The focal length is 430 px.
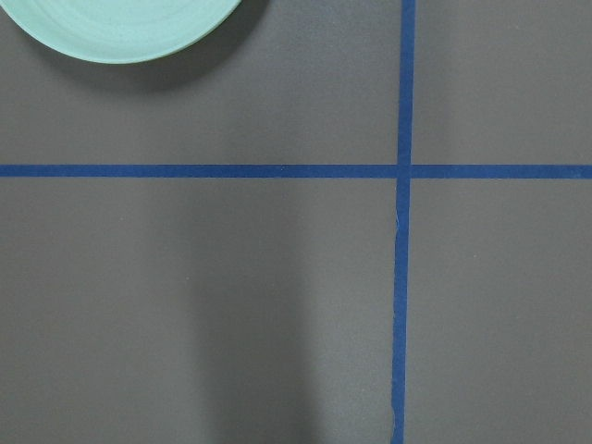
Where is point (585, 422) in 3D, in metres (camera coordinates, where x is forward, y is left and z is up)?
(0.325, -0.223, -0.155)

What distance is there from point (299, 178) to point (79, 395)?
0.259 m

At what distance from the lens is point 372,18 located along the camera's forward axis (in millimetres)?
317

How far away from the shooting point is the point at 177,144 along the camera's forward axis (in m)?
0.336

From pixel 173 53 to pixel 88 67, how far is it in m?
0.084

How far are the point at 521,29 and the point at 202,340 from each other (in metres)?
0.339

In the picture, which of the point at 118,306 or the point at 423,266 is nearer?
the point at 423,266

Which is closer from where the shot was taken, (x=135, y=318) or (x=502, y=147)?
(x=502, y=147)

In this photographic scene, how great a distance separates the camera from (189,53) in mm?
330

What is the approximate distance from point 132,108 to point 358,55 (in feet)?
0.590

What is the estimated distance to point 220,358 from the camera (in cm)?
34.5

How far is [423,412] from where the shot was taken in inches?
13.18

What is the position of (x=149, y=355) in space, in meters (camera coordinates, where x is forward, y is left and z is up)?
(0.350, 0.120, -0.111)

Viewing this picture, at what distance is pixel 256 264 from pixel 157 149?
0.120m

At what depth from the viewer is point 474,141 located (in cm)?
31.7

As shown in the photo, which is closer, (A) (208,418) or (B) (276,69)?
(B) (276,69)

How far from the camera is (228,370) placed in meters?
0.345

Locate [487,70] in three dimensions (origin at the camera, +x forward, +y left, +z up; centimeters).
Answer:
(31.3, -14.0, 11.0)

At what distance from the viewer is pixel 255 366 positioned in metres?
0.343

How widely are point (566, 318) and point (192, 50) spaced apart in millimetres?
351

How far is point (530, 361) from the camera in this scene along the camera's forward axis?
1.068 feet
